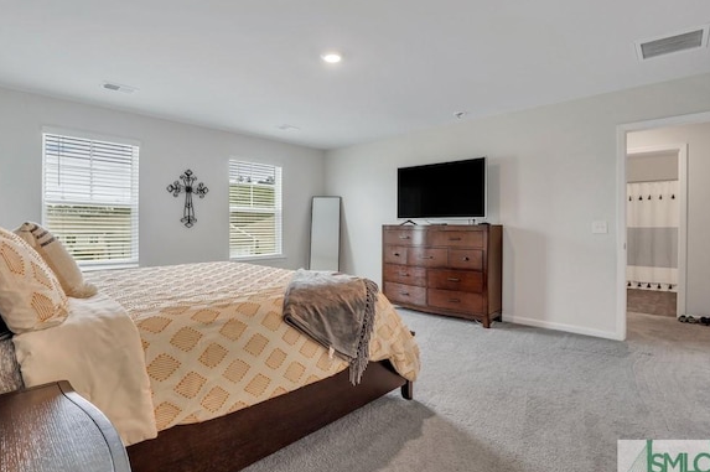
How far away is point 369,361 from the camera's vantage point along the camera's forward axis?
7.01ft

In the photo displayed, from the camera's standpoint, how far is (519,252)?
4.29 metres

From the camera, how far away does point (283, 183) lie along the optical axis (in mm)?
5733

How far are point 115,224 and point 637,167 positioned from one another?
724cm

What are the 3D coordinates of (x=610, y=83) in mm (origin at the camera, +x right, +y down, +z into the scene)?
(2285, -1367, 3429)

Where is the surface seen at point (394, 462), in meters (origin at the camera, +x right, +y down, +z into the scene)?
(0.18, 1.04, 1.77)

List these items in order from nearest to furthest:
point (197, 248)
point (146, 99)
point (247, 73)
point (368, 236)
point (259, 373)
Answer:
point (259, 373), point (247, 73), point (146, 99), point (197, 248), point (368, 236)

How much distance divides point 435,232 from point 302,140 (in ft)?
8.10

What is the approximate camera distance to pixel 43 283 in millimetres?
1335

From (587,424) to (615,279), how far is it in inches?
81.1

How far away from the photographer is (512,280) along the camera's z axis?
4340 millimetres

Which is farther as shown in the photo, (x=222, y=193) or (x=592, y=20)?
(x=222, y=193)

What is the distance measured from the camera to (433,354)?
10.7 feet

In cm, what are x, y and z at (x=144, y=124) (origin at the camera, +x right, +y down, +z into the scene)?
(-240, -127, 427)

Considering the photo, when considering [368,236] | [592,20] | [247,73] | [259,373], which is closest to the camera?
[259,373]

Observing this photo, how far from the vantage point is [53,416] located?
80cm

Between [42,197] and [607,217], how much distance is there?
5.48m

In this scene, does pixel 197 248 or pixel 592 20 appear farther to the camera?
pixel 197 248

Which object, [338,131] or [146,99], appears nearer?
[146,99]

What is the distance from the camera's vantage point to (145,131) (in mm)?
4275

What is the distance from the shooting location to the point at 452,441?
6.39 feet

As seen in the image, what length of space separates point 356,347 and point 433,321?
2.54 metres

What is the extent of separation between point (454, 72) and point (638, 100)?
71.9 inches
